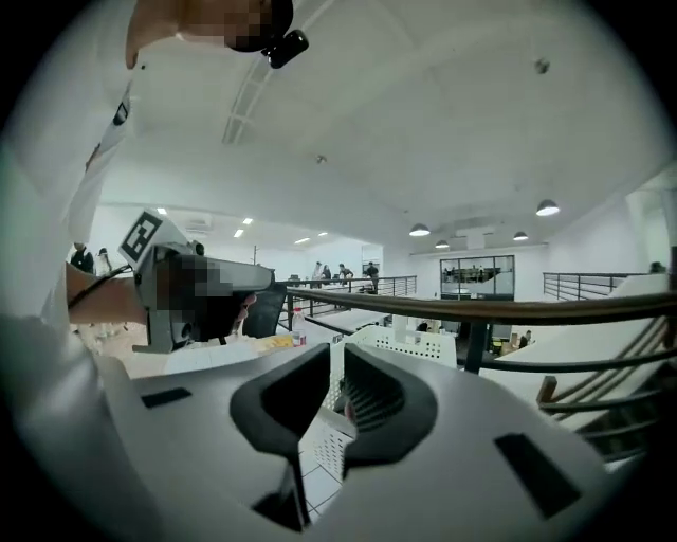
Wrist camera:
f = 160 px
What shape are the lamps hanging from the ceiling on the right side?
They are dome-shaped, like upturned bowls.

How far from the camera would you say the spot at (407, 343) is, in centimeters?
43 cm

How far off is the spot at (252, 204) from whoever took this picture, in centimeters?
254 cm

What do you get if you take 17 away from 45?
Taking 17 away from 45 leaves 28.

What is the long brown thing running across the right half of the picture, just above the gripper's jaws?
It is the handrail of a railing.

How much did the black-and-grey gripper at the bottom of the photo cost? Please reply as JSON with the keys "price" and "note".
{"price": null, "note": "The photo can't show what the gripper cost."}

